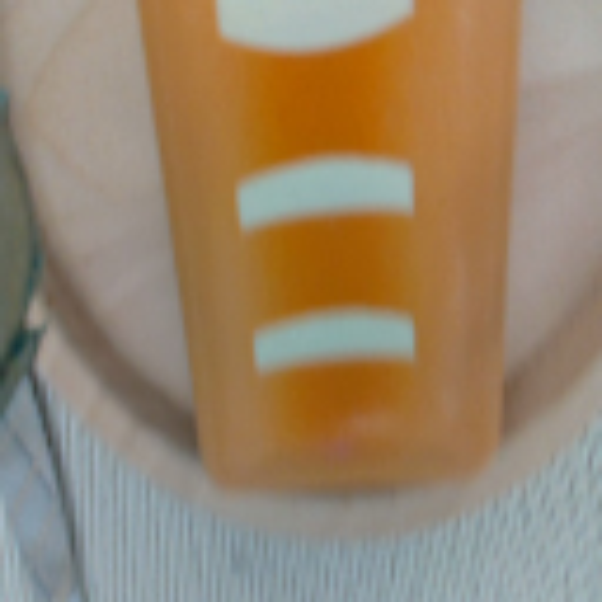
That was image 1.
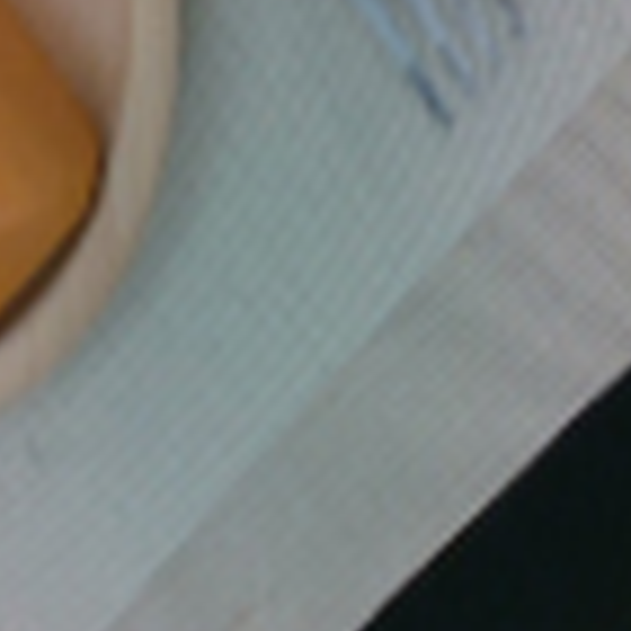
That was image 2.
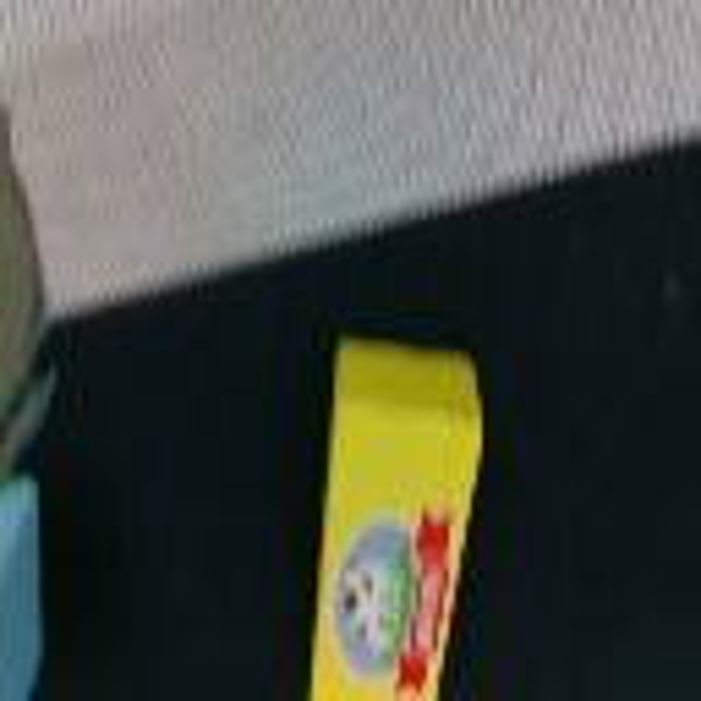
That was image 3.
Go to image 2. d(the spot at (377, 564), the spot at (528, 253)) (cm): 6.8
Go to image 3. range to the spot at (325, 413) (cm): 17.8
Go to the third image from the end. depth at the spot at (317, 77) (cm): 6.3
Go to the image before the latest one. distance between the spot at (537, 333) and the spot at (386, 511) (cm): 4.7
